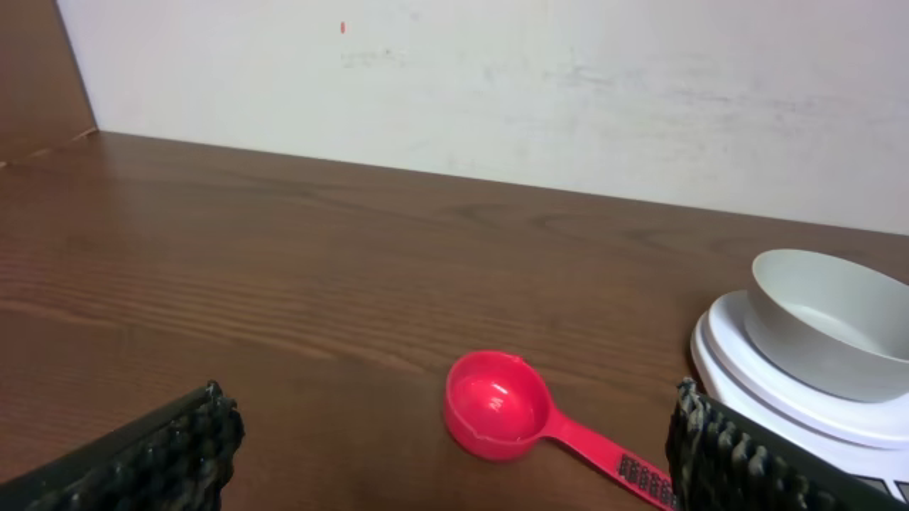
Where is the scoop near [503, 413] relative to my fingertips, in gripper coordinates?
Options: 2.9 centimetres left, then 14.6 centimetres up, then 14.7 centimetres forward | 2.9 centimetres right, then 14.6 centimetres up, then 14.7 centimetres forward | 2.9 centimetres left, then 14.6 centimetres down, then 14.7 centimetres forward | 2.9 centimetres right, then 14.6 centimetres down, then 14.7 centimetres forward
2.9 centimetres right, then 14.6 centimetres down, then 14.7 centimetres forward

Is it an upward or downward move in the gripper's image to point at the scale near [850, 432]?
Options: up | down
down

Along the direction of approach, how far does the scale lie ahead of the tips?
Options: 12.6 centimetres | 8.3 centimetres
12.6 centimetres

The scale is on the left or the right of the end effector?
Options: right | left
right

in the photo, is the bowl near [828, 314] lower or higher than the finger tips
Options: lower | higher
higher

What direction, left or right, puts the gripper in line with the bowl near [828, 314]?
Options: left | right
right

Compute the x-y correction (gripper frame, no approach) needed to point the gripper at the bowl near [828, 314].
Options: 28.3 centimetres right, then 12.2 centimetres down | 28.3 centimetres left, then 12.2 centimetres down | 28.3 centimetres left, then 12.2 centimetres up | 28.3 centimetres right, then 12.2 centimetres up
28.3 centimetres right, then 12.2 centimetres down

